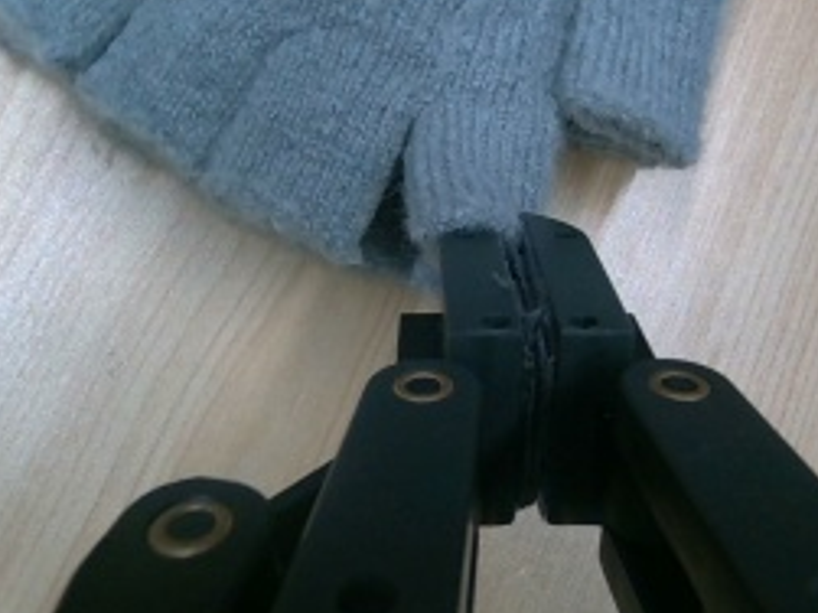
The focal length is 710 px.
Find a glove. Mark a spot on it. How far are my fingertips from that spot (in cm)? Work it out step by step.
Where the fingertips would meet: pixel (491, 259), depth ≈ 10.8 cm
Glove: pixel (314, 40), depth ≈ 10.9 cm
Ahead = object depth − fingertip depth = 10.9 − 10.8 = 0.1 cm
Right of the fingertips ≈ -2.7 cm
Down from the fingertips ≈ -3.4 cm
Straight-line distance = √(ahead² + right² + down²) = √(0.1² + (-2.7)² + (-3.4)²) = 4.3 cm
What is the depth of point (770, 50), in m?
0.148
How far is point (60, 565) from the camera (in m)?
0.115
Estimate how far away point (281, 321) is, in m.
0.125
